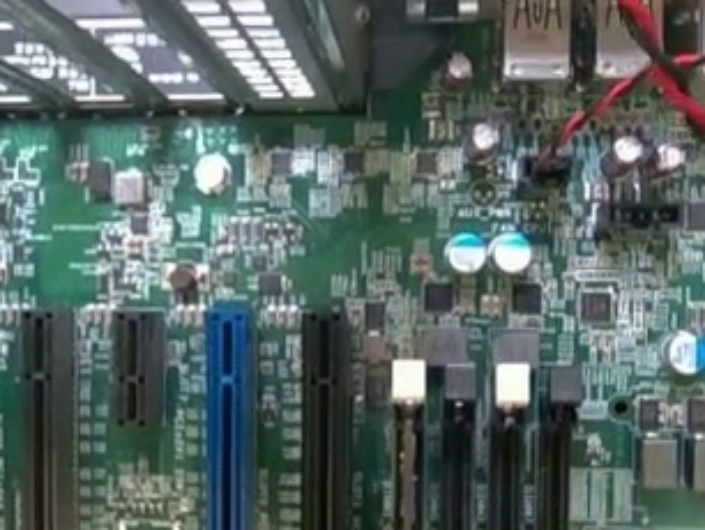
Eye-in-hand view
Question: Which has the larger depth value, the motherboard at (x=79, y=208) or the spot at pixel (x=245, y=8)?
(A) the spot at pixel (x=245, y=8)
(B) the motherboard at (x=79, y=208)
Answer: (B)

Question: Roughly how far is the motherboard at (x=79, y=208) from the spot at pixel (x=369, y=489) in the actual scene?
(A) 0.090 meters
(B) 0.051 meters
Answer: (A)

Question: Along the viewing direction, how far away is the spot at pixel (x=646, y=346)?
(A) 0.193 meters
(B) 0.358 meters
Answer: (A)

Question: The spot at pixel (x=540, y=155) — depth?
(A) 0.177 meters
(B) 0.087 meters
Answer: (A)

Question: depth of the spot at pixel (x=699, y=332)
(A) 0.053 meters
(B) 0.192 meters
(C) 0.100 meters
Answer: (B)

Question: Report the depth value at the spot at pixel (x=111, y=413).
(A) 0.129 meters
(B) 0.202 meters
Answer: (B)

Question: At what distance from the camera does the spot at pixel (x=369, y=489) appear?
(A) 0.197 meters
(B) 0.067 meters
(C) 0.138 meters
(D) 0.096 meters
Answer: (A)

